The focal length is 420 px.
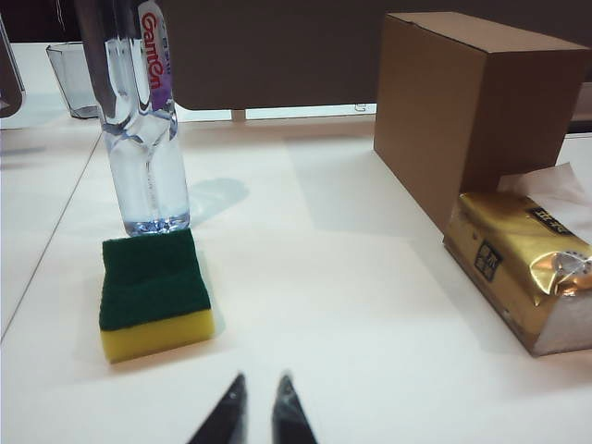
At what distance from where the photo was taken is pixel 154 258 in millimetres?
331

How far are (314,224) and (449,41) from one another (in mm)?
207

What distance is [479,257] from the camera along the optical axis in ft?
1.113

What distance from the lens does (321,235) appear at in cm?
41.1

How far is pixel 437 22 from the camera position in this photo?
0.437 metres

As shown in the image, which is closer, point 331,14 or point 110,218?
point 110,218

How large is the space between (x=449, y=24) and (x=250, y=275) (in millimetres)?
323

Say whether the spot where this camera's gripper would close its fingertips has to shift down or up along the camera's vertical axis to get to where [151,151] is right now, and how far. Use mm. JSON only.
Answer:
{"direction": "up", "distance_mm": 98}

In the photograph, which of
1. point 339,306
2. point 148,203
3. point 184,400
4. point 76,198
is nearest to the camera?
point 184,400

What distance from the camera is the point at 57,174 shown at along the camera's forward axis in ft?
1.677

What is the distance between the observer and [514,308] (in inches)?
11.82

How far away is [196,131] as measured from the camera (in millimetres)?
646

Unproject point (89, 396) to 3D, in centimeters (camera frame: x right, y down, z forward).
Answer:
(-13.0, 10.5, 25.6)

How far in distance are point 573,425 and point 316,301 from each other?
180 mm

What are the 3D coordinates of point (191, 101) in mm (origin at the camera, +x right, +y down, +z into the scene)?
(-174, -189, 652)

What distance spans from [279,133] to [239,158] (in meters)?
0.112

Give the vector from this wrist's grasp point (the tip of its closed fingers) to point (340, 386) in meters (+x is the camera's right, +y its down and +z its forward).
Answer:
(0.032, 0.065, 0.171)

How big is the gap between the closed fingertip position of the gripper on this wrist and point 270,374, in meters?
0.188

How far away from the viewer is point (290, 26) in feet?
2.029

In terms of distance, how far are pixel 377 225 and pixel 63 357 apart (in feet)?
0.959

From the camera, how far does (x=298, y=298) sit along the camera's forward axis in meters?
0.334

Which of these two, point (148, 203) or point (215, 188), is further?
point (215, 188)

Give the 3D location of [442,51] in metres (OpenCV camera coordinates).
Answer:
(0.125, -0.155, 0.380)

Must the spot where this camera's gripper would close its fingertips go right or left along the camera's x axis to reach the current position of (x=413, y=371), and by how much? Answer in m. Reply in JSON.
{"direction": "right", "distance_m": 0.081}

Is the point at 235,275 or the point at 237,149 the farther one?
the point at 237,149

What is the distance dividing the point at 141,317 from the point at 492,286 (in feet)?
0.838

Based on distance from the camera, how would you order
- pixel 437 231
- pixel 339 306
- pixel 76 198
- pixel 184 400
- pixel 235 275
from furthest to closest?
pixel 76 198, pixel 437 231, pixel 235 275, pixel 339 306, pixel 184 400
